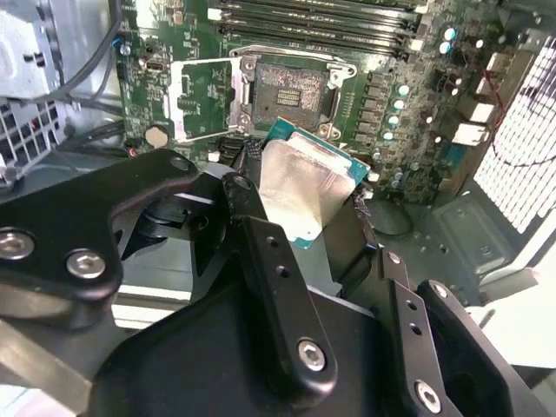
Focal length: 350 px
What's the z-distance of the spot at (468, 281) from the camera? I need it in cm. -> 23.9
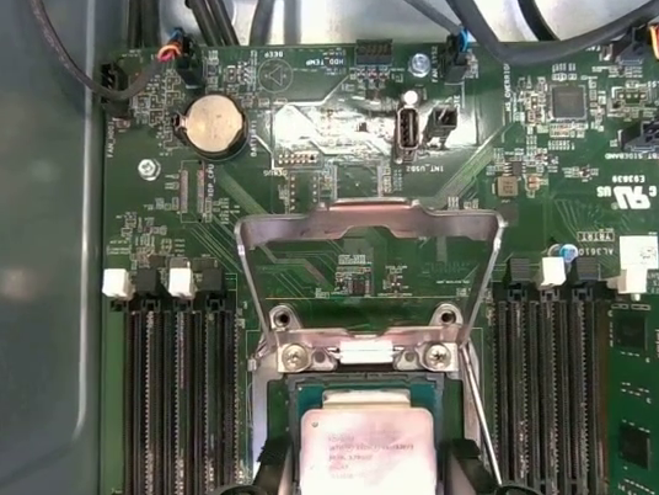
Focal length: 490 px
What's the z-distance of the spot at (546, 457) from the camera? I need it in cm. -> 15.5
